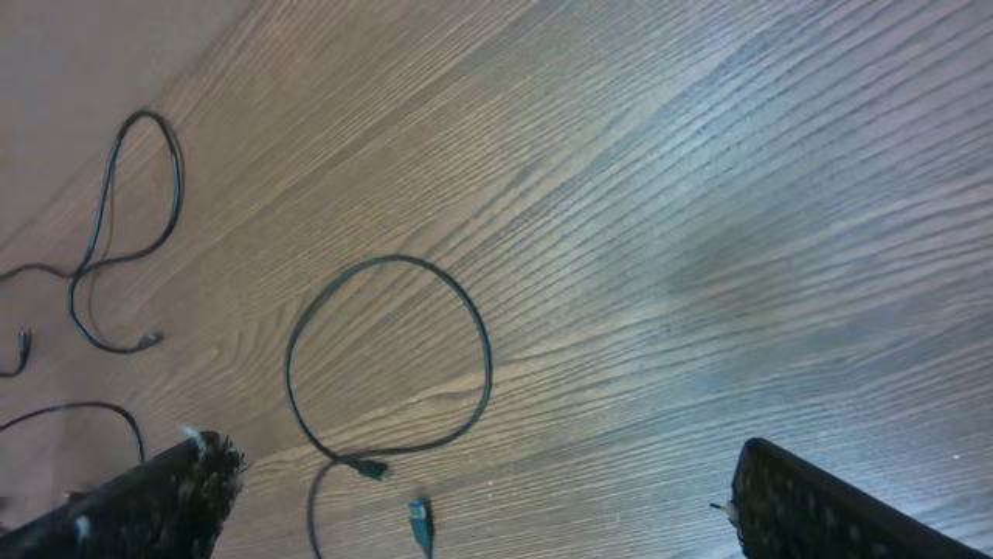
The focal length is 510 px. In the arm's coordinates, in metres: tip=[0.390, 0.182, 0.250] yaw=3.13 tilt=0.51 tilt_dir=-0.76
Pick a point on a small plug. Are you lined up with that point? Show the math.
Small plug: pixel (422, 522)
Spot straight below the gripper: (641, 296)
Gap right in the image: about -0.165 m
Gap up in the image: about -0.193 m
Image right, in the arm's axes = (cos(yaw), sin(yaw)) = (cos(3.13), sin(3.13)) = (-1.000, 0.012)
Image up, in the arm's axes = (-sin(yaw), cos(yaw)) = (-0.012, -1.000)
Move = gap right * image right + gap up * image up = -0.165 * (-1.000, 0.012) + (-0.193) * (-0.012, -1.000) = (0.167, 0.191) m
Target = tip + move = (0.390, 0.182) + (0.167, 0.191) = (0.557, 0.373) m
Distance to move = sqrt(0.167^2 + 0.191^2) = 0.254 m
Lined up (within 0.02 m)? 0.254 >= 0.02, so no
